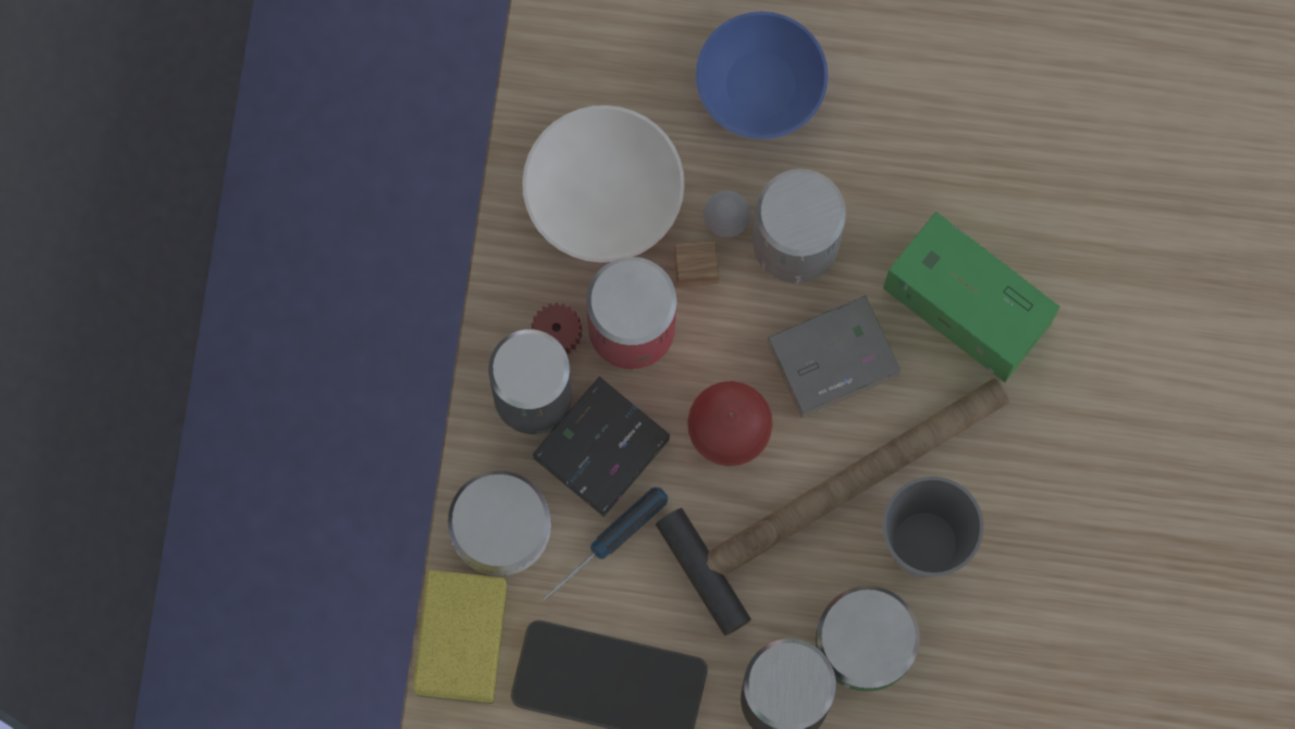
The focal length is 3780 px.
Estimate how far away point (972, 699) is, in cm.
314.0
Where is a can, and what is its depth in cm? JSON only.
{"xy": [499, 523], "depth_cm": 313.3}
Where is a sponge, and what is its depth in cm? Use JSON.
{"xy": [460, 636], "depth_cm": 310.9}
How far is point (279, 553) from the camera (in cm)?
411.9
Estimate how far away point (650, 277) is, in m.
3.10
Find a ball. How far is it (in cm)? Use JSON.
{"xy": [726, 214], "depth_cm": 318.2}
